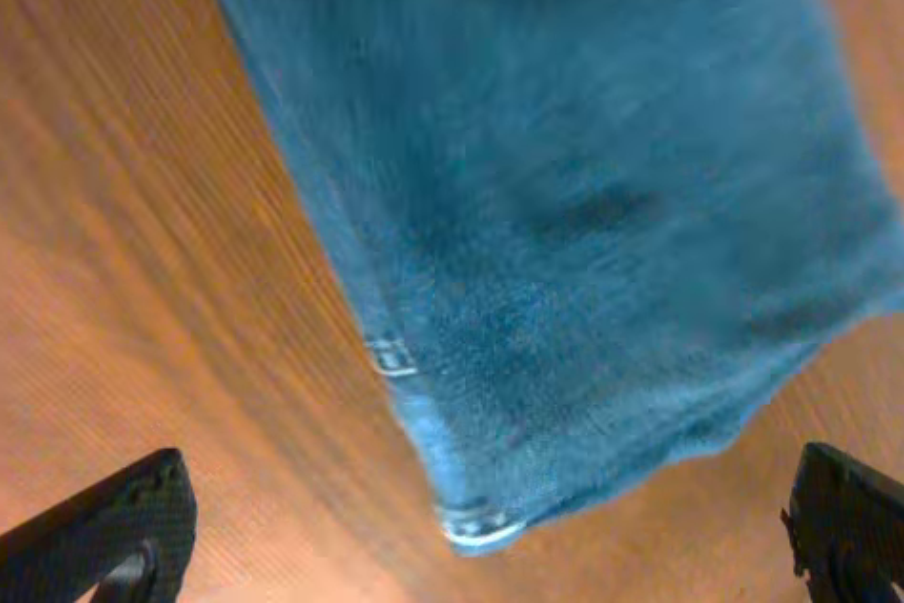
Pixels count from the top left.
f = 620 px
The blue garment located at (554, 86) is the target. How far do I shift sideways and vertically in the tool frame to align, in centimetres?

2.1 centimetres right, then 3.1 centimetres up

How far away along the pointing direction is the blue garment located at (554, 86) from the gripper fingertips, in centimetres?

Roughly 15.3 centimetres

